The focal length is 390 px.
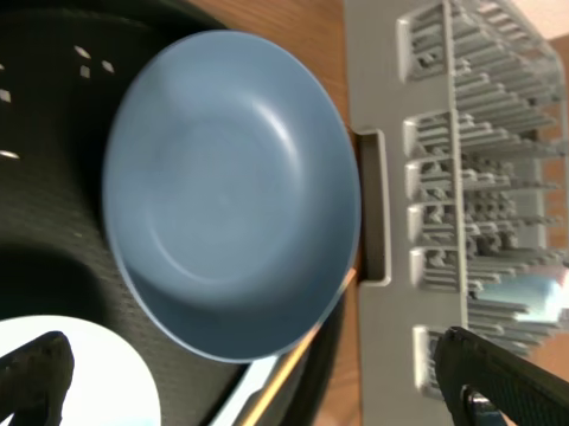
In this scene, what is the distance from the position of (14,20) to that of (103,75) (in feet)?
0.160

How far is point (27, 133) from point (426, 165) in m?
0.312

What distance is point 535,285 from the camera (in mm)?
522

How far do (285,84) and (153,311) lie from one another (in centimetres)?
18.2

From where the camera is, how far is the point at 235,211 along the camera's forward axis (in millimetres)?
282

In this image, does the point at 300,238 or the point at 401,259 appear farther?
the point at 401,259

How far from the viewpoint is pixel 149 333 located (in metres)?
0.232

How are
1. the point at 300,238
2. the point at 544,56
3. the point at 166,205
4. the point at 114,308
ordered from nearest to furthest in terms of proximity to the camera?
the point at 114,308 < the point at 166,205 < the point at 300,238 < the point at 544,56

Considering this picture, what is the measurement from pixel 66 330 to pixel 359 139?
32.8 cm

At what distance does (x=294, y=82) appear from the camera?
0.914ft

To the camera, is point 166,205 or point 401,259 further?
point 401,259

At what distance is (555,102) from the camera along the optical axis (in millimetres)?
688

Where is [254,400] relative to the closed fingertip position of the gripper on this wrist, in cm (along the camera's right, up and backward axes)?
(-1.4, -10.3, -18.3)

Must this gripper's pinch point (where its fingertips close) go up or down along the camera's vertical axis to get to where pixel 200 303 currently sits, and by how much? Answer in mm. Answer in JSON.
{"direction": "down", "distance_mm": 27}

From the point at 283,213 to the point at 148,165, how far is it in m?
0.119

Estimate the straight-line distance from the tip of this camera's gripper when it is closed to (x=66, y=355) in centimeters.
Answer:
4.5

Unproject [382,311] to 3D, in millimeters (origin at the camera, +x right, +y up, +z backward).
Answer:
(93, -95, -378)

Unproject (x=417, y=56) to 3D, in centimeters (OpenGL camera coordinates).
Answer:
(12.2, 14.4, -36.3)

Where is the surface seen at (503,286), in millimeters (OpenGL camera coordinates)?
(294, -100, -541)

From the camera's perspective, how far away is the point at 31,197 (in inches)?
7.40

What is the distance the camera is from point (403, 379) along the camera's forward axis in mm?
364

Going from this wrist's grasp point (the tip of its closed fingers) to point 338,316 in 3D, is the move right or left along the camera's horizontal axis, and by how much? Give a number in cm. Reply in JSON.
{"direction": "right", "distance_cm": 5.4}

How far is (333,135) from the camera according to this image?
302mm

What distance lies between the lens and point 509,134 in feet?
1.593

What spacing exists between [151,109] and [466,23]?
0.400 metres

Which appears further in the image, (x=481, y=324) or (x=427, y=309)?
(x=481, y=324)

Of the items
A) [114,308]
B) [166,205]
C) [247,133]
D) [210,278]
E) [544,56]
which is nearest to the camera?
[114,308]
